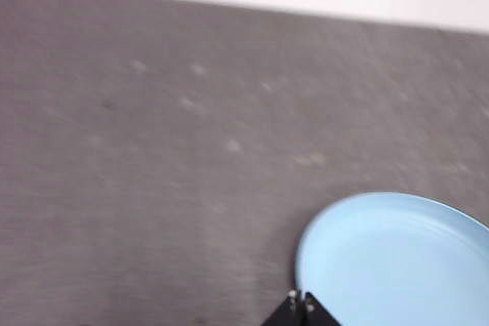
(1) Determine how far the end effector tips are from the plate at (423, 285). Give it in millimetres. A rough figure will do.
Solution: 268 mm
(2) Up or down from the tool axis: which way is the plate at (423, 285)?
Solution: down
